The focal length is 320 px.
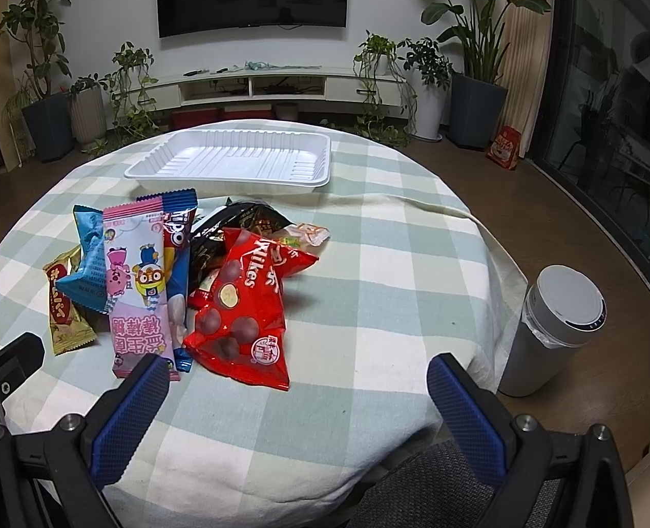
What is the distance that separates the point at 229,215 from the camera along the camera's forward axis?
0.261 meters

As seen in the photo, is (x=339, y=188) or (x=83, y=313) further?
(x=339, y=188)

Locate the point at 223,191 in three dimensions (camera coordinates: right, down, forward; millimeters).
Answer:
(-126, -91, 372)

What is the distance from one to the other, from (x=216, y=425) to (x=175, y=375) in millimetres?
45

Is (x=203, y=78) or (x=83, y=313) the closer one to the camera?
(x=83, y=313)

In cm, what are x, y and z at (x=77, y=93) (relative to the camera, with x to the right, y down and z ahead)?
(-169.3, -121.1, 144.5)

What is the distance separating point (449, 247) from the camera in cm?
32.5

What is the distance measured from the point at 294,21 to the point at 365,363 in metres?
2.226

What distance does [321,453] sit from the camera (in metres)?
0.160

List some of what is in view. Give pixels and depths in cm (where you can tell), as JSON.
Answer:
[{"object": "white cylindrical bin", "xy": [552, 326], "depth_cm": 49.2}, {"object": "tray", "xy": [234, 155], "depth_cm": 47.6}, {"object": "black pack", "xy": [239, 223]}, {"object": "red bag", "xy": [245, 305], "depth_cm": 19.3}]

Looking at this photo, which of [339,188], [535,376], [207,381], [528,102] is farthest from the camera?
[528,102]

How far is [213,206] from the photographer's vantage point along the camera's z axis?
354 millimetres

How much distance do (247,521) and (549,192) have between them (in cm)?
253.4

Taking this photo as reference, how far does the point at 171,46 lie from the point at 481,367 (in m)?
2.464

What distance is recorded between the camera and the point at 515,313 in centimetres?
41.9

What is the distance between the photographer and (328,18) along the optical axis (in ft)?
5.422

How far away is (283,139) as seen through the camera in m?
0.497

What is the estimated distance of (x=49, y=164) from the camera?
1.649m
